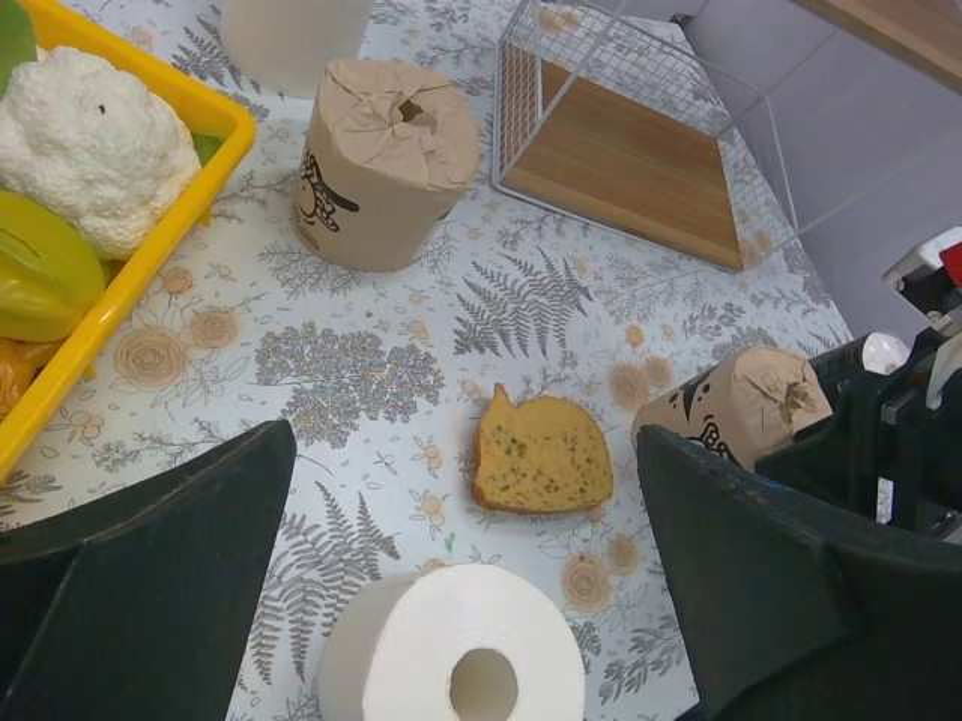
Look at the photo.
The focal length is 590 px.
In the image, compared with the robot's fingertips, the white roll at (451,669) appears lower.
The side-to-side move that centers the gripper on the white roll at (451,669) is 0.6 cm left.
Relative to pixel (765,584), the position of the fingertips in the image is higher.
